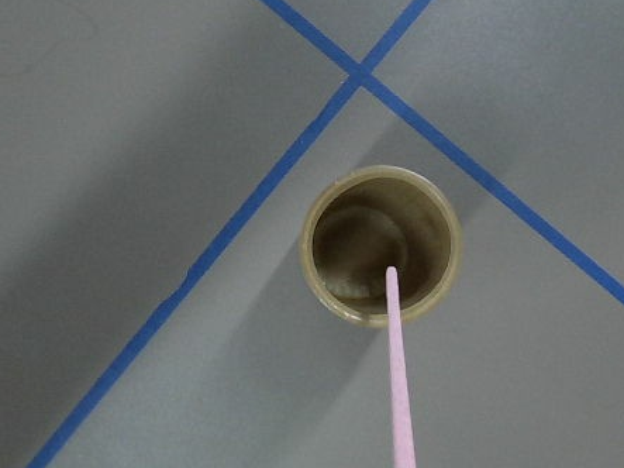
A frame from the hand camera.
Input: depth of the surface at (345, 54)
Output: Around 46.0 cm.
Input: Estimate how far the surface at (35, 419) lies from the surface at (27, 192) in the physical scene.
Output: Around 15.2 cm.
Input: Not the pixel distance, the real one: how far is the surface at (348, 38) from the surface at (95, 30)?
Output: Around 17.1 cm.
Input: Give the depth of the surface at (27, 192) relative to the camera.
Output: Around 45.3 cm.
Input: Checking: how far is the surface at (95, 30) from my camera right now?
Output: Around 45.8 cm.
